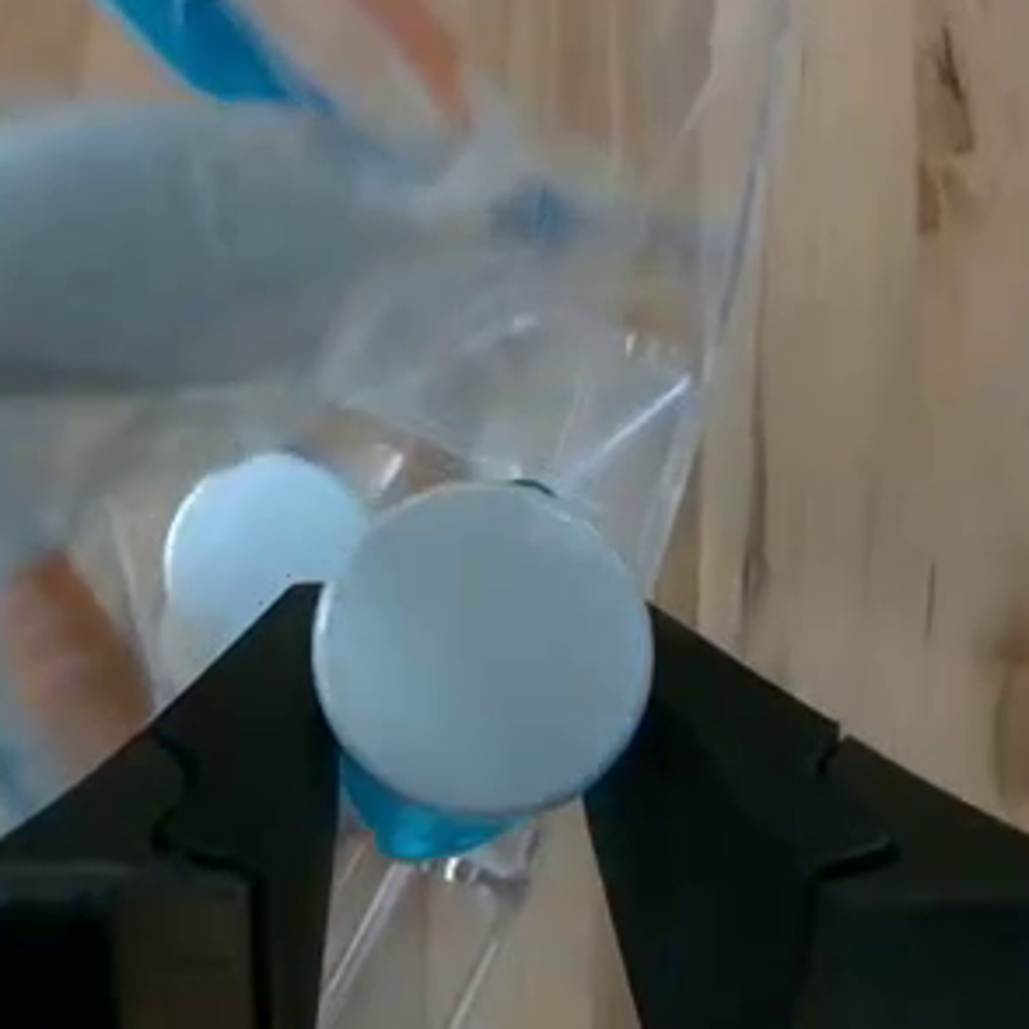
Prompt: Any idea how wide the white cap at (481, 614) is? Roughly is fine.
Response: 1in.

